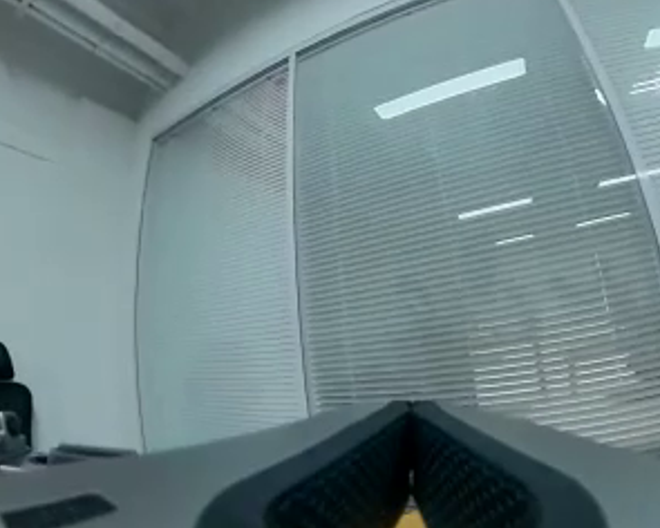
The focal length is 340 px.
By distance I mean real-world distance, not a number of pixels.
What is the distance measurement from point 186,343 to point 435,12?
5.599 feet

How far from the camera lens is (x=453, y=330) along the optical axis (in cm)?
87.4

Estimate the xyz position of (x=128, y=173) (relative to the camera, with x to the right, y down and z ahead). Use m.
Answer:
(-1.293, -0.542, 2.047)

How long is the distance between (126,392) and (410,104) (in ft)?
6.261

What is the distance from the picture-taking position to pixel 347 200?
3.697ft

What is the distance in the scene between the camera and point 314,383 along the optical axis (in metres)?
1.109

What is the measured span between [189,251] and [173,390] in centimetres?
63.3

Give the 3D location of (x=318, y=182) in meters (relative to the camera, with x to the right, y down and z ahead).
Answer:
(-0.046, -0.292, 1.207)

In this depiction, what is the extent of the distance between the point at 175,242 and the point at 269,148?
0.677 metres

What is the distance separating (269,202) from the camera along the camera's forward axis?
4.345 ft

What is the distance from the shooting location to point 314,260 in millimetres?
1169

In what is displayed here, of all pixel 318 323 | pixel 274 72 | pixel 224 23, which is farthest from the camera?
pixel 224 23

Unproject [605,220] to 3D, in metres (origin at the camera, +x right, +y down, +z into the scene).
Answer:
(0.694, -0.106, 0.669)

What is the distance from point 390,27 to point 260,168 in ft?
2.546

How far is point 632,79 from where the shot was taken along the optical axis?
0.627 meters

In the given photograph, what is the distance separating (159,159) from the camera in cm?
189.7

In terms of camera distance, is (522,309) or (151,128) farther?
(151,128)

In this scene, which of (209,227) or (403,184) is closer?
(403,184)

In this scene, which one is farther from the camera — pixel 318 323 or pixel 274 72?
pixel 274 72

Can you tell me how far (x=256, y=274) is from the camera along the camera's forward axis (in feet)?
4.290

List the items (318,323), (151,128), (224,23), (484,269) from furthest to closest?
(151,128)
(224,23)
(318,323)
(484,269)

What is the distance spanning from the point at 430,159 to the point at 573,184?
43.5 centimetres

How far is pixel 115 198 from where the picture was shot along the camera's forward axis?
1948 mm
